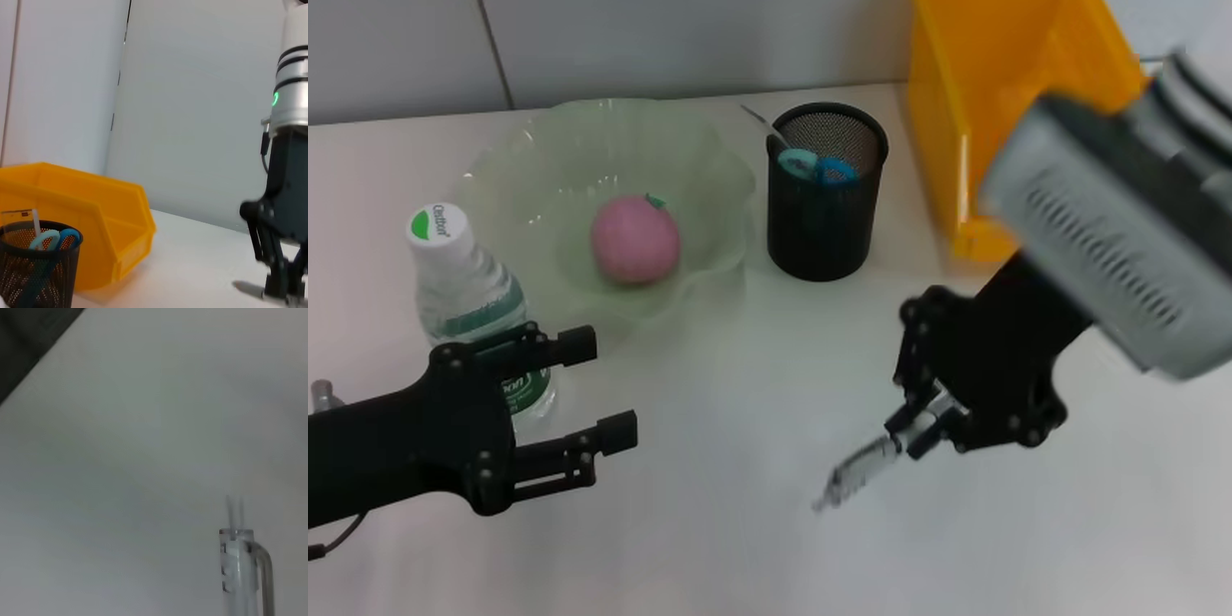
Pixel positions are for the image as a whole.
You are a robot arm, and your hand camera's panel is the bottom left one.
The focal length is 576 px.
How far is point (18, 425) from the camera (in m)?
0.32
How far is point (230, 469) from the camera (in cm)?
34.1
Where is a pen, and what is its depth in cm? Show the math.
Location: (243, 602)
Opposite edges: (222, 589), (273, 586)
Size in pixels = √((273 - 222)² + (589 - 586)²) = 51 px
True size ≈ 2.8 cm
Distance from the camera = focal length × true size / size in pixels = 576 × 2.8 / 51 = 31.6 cm
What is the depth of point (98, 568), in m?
0.30
